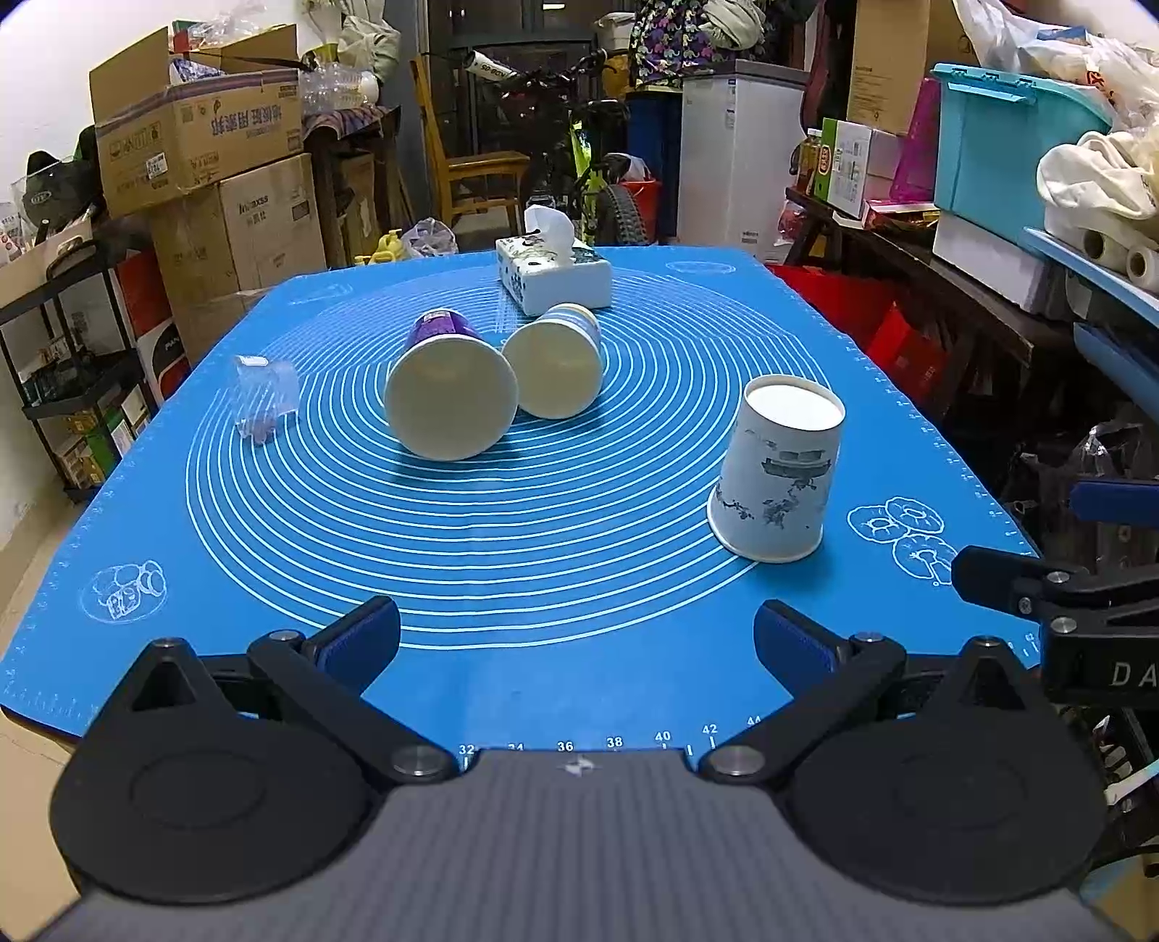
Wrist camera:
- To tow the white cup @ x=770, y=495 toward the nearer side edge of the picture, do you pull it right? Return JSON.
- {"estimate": "yes"}
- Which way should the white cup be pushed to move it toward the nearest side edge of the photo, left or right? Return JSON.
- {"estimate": "right"}
